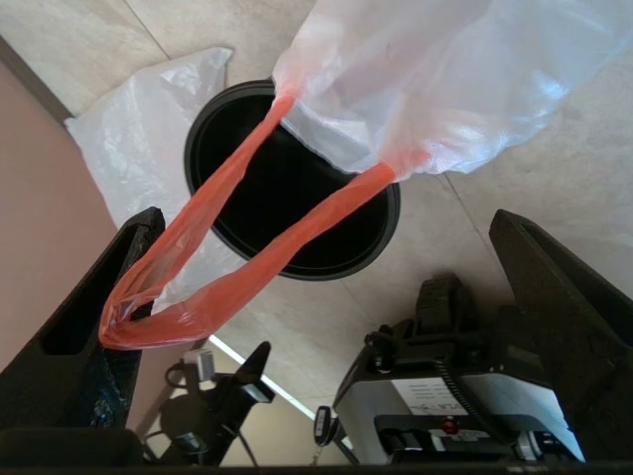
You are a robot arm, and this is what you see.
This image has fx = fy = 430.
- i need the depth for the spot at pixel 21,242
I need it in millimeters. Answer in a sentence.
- The spot at pixel 21,242 has a depth from the camera of 729mm.
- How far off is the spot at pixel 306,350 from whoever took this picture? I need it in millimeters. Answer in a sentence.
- The camera sees the spot at pixel 306,350 at a depth of 1086mm.
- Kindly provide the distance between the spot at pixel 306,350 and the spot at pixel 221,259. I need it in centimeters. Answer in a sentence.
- In the real scene, the spot at pixel 306,350 and the spot at pixel 221,259 are separated by 44.6cm, point to point.
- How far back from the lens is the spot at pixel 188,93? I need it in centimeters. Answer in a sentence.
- Along the camera's viewing axis, the spot at pixel 188,93 is 66.5cm out.
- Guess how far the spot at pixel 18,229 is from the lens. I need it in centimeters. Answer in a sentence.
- Measured from the camera, the spot at pixel 18,229 is 73.2cm away.
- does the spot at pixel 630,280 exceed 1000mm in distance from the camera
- No.
